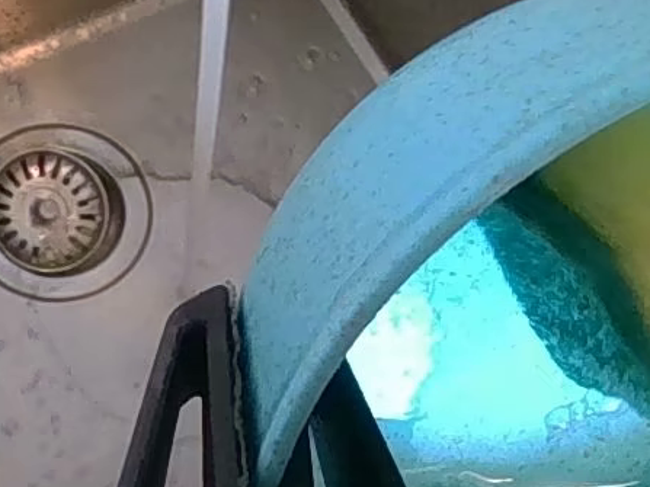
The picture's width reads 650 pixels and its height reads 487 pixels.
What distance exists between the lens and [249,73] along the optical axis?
657mm

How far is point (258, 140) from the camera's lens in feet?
2.101

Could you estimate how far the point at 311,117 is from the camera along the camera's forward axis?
2.144 ft

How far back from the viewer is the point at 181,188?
0.615 metres

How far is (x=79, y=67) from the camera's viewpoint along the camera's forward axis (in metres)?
0.631

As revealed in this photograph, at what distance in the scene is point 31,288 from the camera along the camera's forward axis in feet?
1.848

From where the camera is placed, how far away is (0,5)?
570 millimetres

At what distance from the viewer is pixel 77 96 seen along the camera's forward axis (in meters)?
0.623
